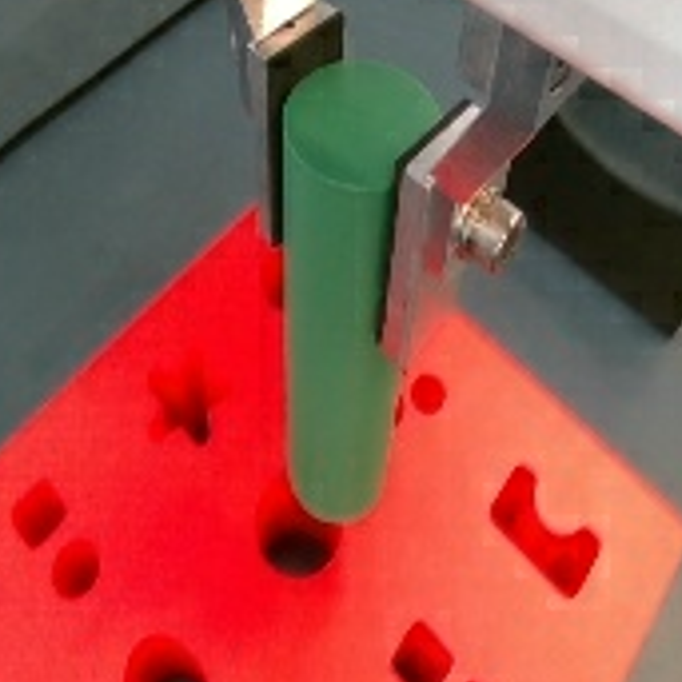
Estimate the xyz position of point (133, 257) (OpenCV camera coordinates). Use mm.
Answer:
(-122, -37, 364)

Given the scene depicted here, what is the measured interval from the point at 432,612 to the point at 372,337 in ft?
0.417

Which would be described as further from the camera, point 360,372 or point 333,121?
point 360,372

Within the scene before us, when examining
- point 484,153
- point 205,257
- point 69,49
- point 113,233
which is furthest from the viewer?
point 69,49

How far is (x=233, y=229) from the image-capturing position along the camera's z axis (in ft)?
1.033

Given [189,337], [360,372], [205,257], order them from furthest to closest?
1. [205,257]
2. [189,337]
3. [360,372]

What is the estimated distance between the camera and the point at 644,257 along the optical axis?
35.6cm

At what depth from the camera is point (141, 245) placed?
368mm

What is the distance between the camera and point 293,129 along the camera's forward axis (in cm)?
12.4

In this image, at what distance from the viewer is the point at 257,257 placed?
1.012ft

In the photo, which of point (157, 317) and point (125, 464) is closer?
point (125, 464)

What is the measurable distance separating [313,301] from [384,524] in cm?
13.2

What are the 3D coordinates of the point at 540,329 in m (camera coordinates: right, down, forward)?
(0.115, -0.005, 0.366)

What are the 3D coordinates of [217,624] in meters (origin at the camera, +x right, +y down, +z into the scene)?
(-0.047, 0.080, 0.229)

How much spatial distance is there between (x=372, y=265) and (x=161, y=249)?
265 millimetres

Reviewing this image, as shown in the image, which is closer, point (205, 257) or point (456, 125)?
point (456, 125)

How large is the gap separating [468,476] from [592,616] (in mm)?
62

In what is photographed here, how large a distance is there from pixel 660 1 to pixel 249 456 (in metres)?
0.216

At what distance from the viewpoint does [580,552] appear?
10.29 inches

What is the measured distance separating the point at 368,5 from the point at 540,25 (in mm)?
445

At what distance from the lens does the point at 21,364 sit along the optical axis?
0.327m

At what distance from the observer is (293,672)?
0.733 ft

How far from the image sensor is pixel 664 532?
0.260m
